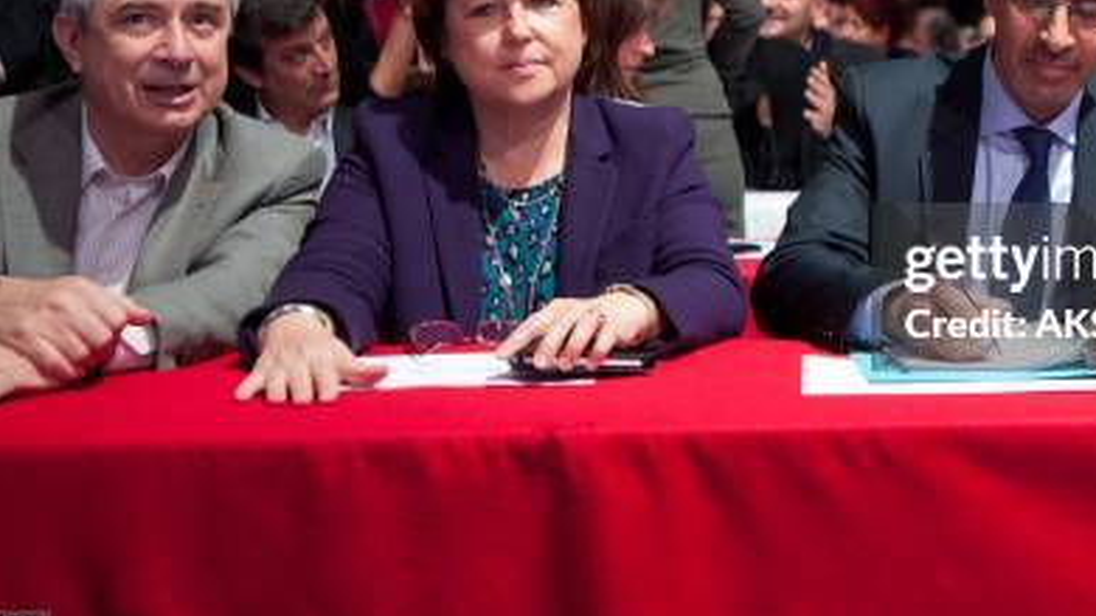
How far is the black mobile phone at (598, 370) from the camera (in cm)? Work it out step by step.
Edge pixels: (510, 370), (654, 362)
Actual size across the view: about 15.0 cm
Apparent size = sqrt((654 - 510)^2 + (370 - 362)^2) = 144 px
Focal length: about 1510 px
Distance from the camera = focal length * actual size / apparent size = 1510 * 15.0 / 144 = 157.3 cm
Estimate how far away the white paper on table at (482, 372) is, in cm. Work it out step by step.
Edge pixels: (379, 380), (594, 380)
Actual size across the view: about 22.6 cm
Apparent size = 594 - 379 = 215 px
Distance from the camera = focal length * actual size / apparent size = 1510 * 22.6 / 215 = 158.7 cm
